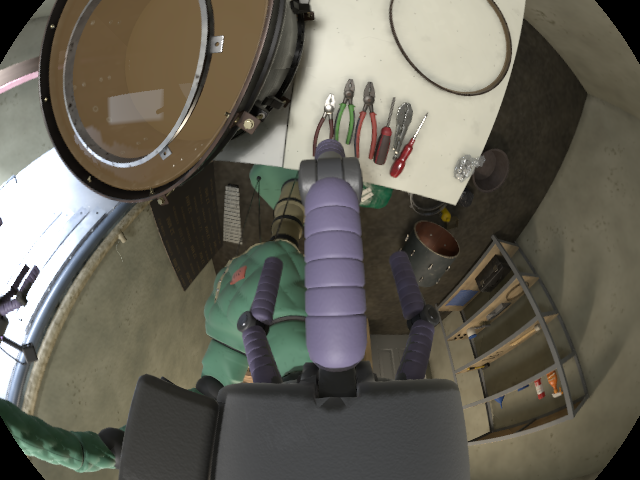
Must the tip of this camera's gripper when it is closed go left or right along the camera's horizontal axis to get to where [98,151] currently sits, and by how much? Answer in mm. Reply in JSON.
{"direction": "left", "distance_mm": 389}

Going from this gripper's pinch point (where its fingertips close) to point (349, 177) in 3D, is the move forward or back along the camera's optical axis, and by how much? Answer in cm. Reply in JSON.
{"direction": "back", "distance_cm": 8.0}

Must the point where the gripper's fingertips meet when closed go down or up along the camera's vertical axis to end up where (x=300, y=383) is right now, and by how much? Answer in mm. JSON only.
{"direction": "down", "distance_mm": 33}

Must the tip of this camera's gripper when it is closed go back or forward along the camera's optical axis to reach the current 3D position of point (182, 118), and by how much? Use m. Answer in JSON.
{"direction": "forward", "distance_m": 0.069}

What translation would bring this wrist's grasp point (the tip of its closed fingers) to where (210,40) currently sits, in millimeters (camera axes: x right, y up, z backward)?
(-132, 221, -19)

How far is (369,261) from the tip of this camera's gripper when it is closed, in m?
1.860

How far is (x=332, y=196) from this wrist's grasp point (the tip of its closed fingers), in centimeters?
8.4

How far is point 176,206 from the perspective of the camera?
1.112 metres

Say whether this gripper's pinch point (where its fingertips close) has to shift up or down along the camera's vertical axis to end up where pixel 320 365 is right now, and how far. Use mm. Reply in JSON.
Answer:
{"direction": "down", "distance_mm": 29}

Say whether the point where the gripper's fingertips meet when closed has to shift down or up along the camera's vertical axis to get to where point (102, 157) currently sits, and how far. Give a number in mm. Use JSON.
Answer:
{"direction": "up", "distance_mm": 135}

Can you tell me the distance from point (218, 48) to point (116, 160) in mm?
245

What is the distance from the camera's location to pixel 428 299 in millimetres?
2367

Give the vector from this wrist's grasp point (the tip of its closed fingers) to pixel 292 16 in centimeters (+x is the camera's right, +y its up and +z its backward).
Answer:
(-5.8, 39.2, -11.0)

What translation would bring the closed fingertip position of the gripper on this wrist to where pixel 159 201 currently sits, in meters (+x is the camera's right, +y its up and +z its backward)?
(-0.280, 0.062, -0.166)

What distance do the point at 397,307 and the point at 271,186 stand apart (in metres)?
2.070

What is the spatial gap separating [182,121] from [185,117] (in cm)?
1.3

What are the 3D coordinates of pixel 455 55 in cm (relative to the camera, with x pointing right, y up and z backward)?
(32.7, 44.6, -32.4)

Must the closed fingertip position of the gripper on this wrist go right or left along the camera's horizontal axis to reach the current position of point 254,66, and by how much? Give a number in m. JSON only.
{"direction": "left", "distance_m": 0.075}

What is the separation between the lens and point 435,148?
1.644 ft

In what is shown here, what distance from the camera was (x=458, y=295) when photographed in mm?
2154
